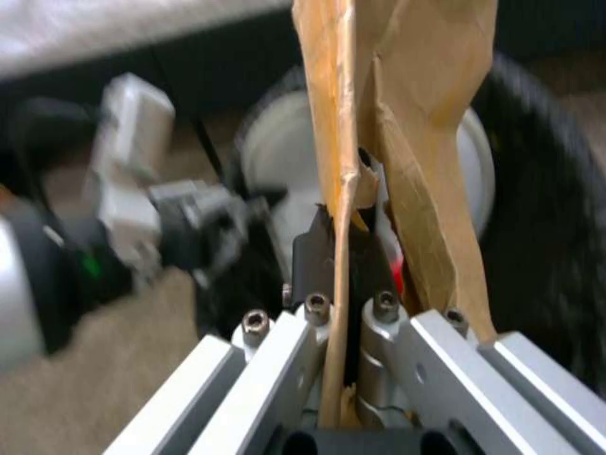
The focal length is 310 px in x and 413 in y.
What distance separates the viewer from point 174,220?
0.600ft

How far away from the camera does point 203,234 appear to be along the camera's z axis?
0.192 metres

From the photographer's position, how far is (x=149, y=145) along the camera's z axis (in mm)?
170

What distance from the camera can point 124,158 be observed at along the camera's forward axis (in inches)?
6.36

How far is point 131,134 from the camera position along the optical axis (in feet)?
0.533

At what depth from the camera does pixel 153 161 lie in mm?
174

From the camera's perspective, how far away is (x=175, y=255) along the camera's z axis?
18.6cm

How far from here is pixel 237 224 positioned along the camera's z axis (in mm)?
225

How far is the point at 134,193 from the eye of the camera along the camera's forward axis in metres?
0.172
